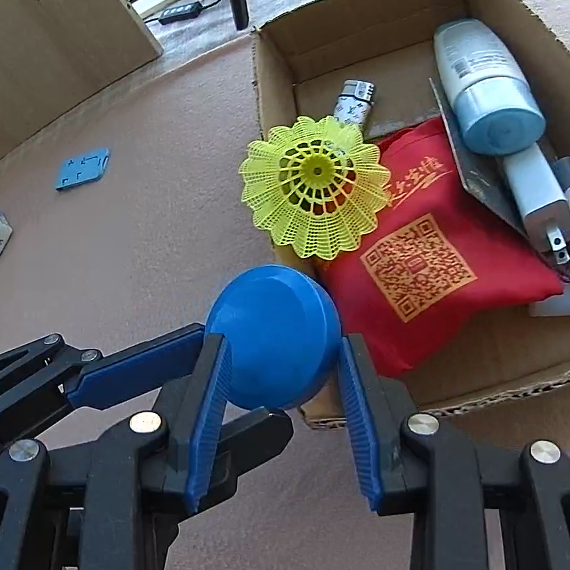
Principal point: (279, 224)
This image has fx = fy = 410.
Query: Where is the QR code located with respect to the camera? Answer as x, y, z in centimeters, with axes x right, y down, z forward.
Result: (5.5, 1.0, 15.7)
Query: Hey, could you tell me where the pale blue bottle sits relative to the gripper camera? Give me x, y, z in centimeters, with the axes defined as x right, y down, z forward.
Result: (9.8, -7.1, 17.0)
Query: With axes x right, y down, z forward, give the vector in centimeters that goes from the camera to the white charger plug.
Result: (11.4, -1.8, 15.4)
